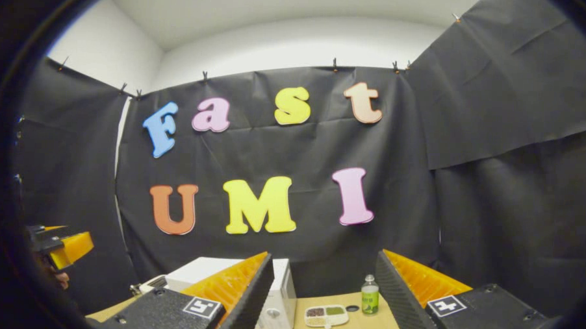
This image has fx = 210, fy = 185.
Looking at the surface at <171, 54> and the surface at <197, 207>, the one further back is the surface at <171, 54>.
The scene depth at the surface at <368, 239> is 0.858 m.
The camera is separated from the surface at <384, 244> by 0.848 m.
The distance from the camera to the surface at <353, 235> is 0.868 m.
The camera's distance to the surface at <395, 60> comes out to 1.117 m.
